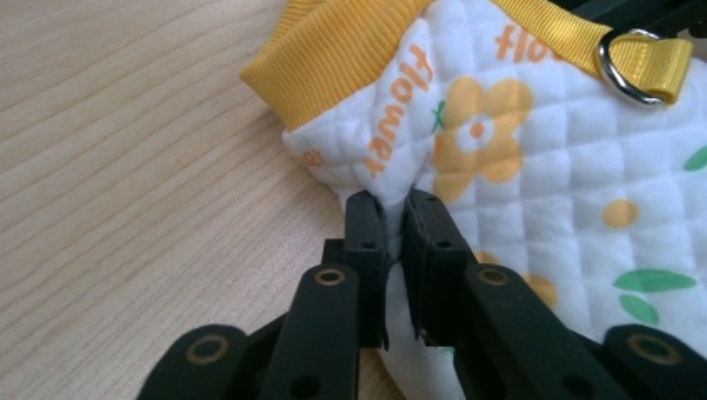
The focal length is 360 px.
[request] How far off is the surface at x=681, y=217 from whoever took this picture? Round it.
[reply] 9 cm.
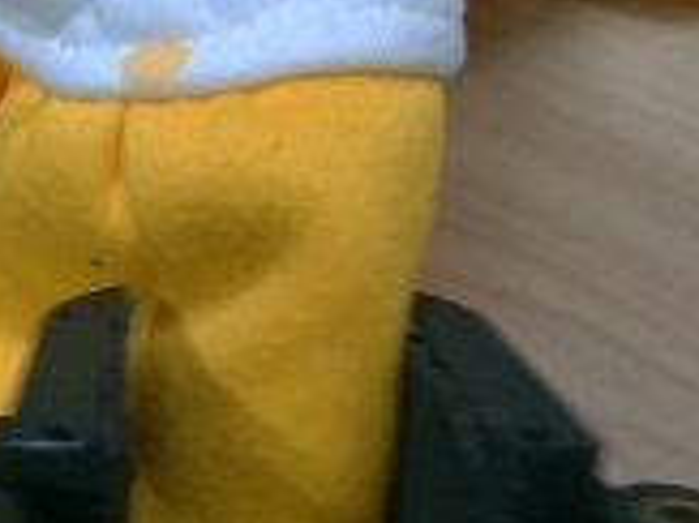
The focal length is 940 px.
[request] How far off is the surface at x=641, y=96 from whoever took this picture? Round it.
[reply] 17 cm.
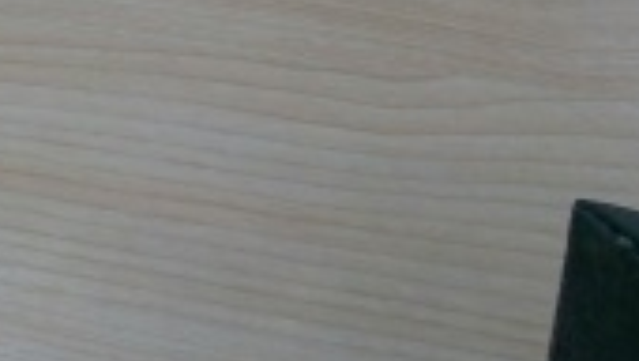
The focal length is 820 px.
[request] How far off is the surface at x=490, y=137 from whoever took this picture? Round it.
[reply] 20 cm.
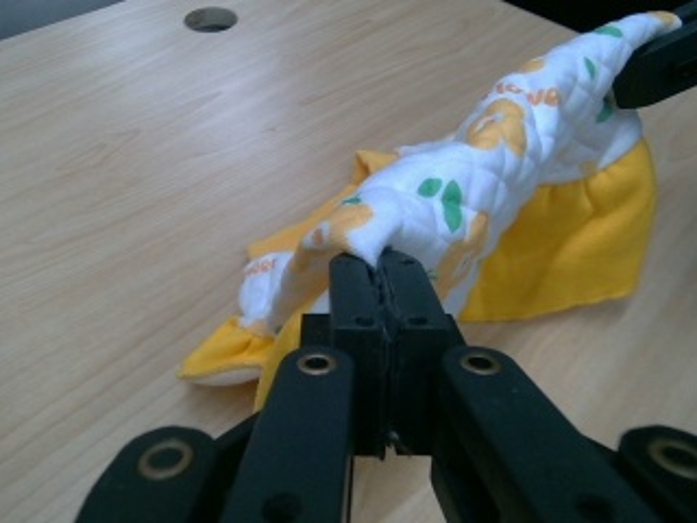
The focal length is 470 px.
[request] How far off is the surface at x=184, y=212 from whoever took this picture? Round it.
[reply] 29 cm.
